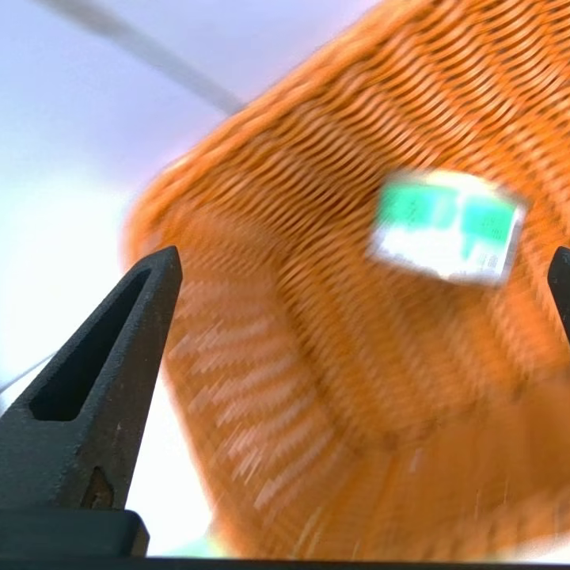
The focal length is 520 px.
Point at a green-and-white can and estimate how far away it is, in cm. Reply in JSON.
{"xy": [450, 218], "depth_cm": 19.3}
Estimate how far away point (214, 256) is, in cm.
26.5
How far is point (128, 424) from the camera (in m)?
0.089
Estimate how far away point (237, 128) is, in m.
0.219
